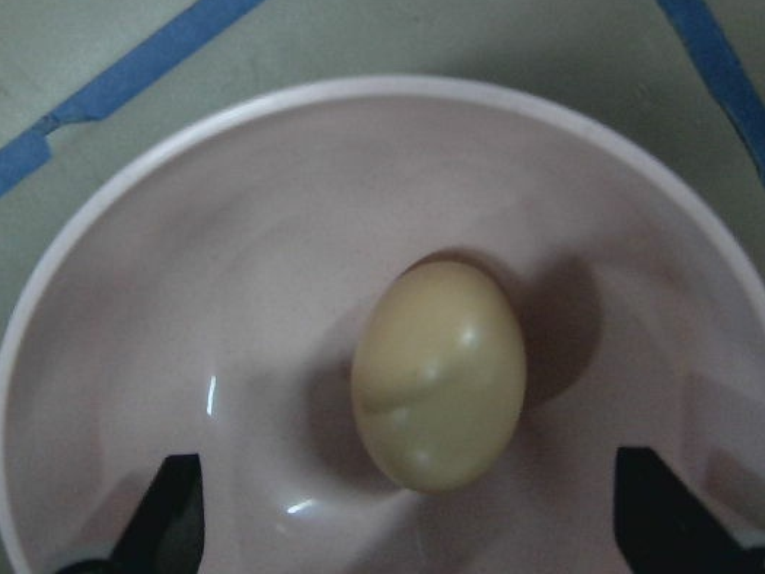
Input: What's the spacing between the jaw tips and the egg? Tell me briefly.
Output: My estimate: 2.8 centimetres.
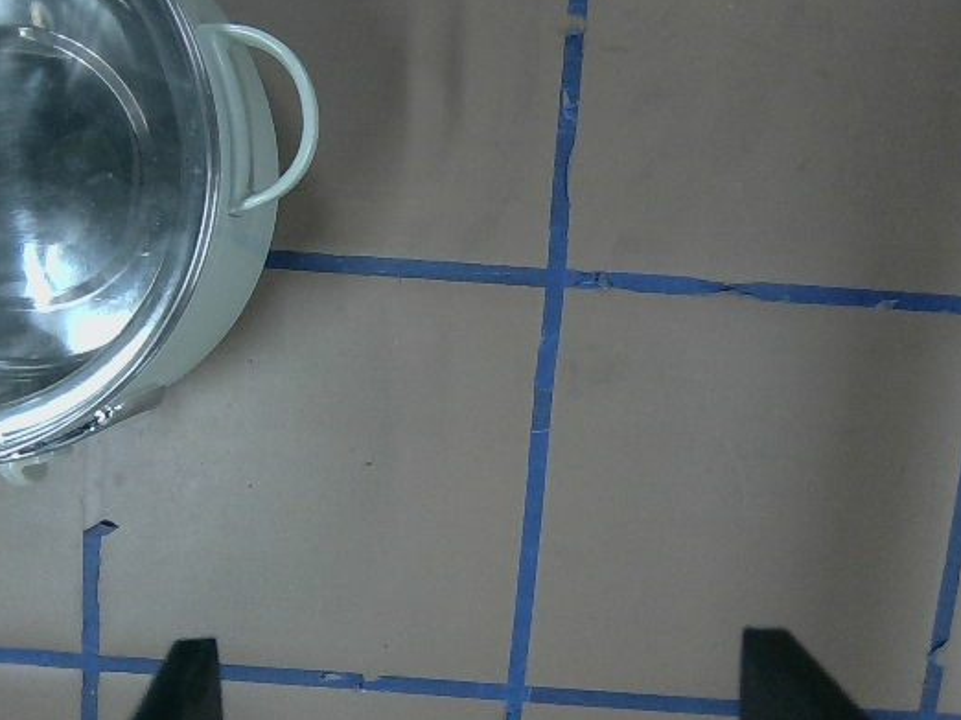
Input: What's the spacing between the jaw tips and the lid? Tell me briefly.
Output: My estimate: 27.7 centimetres.
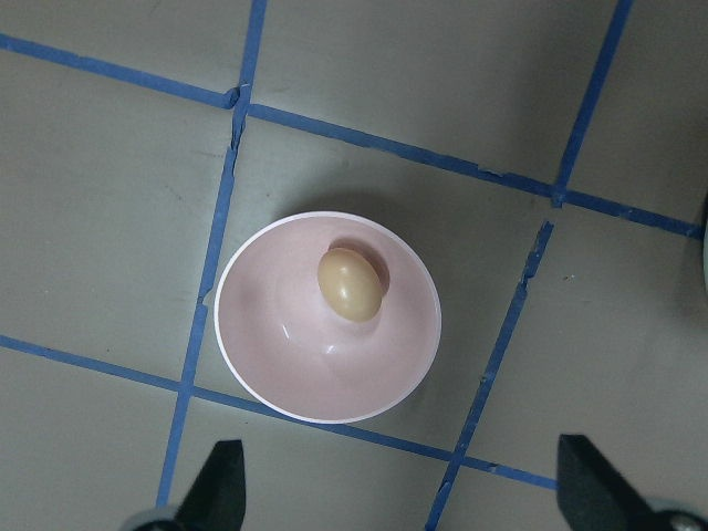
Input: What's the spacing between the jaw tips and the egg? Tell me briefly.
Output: My estimate: 20.9 centimetres.
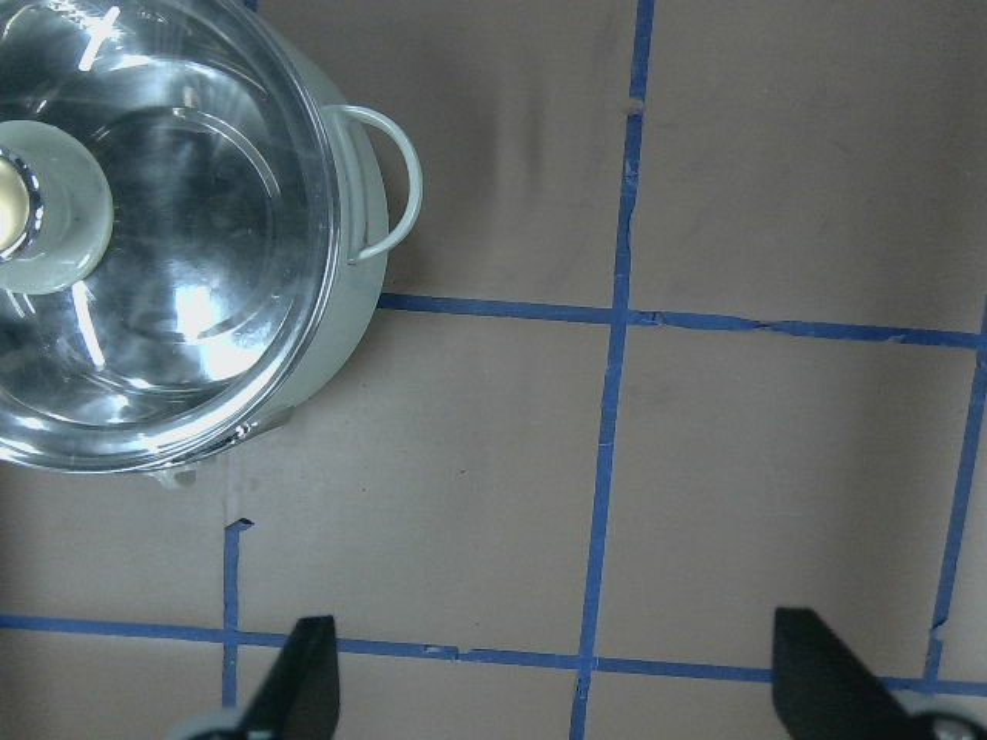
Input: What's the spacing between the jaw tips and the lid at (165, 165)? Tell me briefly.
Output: My estimate: 29.7 centimetres.
